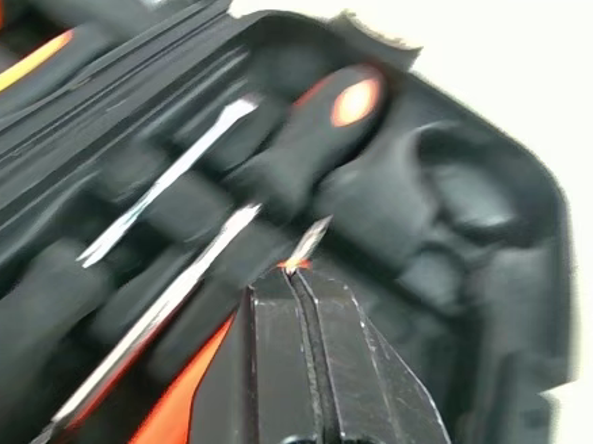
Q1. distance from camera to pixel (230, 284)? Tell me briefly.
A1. Its depth is about 13.1 centimeters.

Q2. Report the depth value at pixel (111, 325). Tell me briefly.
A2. Looks like 11.6 centimeters.

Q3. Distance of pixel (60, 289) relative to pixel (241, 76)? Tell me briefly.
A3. About 11.6 centimeters, straight-line.

